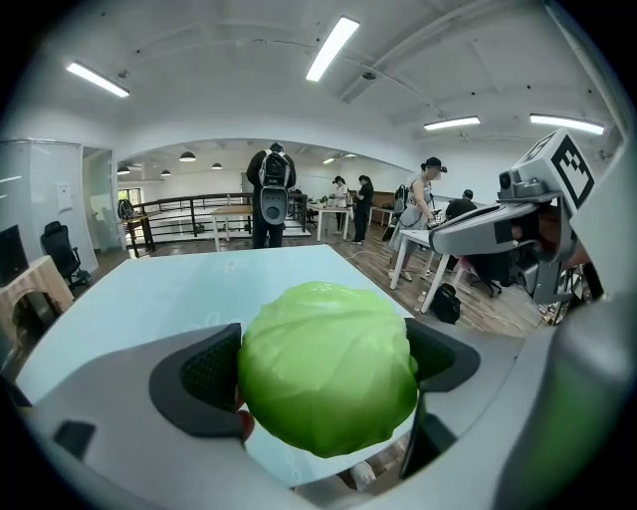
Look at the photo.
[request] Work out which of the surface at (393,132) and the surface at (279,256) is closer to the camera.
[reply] surface at (279,256)
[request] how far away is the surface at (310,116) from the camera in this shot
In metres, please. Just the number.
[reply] 2.4
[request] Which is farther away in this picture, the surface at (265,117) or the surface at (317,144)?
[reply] surface at (317,144)
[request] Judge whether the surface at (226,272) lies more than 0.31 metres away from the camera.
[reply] Yes
